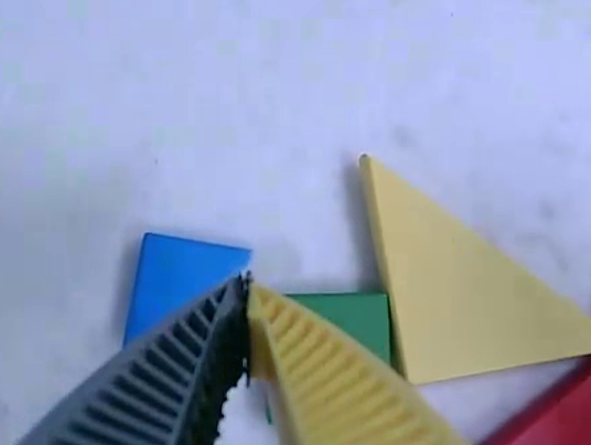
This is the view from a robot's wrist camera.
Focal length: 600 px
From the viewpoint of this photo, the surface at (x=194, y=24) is 7.4 in away.
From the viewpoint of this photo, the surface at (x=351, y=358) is 4.2 in away.
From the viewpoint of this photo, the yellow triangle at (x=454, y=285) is 7.2 in away.
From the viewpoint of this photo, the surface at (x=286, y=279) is 7.2 in away.
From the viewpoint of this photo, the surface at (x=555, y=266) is 7.6 in away.
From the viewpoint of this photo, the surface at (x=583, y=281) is 7.7 in away.
